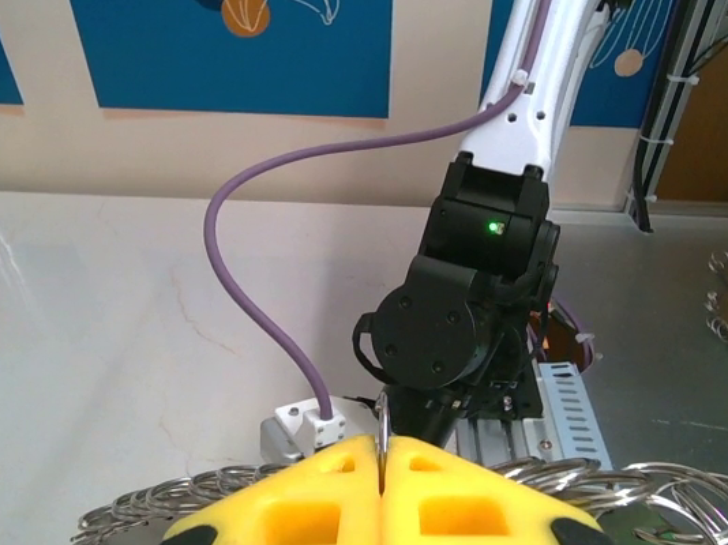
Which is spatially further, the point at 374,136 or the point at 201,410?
the point at 374,136

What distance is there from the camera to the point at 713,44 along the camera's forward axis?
640 mm

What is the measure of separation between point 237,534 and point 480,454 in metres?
0.435

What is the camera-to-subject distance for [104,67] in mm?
740

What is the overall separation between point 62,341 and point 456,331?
1.546ft

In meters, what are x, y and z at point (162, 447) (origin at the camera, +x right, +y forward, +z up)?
(-0.174, 0.466, -0.151)

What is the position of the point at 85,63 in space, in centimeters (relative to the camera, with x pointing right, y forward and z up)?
(-38.4, 73.8, 28.9)

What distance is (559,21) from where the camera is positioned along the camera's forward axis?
32.7cm

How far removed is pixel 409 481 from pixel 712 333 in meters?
0.636

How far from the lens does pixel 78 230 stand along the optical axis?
74.2cm

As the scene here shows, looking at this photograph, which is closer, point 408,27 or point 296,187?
point 408,27

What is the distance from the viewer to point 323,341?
0.571 meters

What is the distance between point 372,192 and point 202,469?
49.2 cm

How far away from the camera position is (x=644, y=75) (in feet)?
2.269

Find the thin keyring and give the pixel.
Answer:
[383, 420]

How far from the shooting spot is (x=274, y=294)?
63.2 centimetres

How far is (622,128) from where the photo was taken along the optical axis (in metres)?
0.737

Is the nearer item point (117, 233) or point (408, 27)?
point (408, 27)
